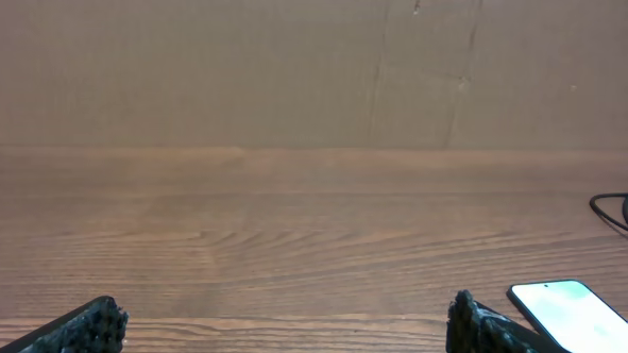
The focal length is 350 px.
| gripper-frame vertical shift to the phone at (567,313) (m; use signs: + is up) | -0.153 |
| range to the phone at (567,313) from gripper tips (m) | 0.325 |
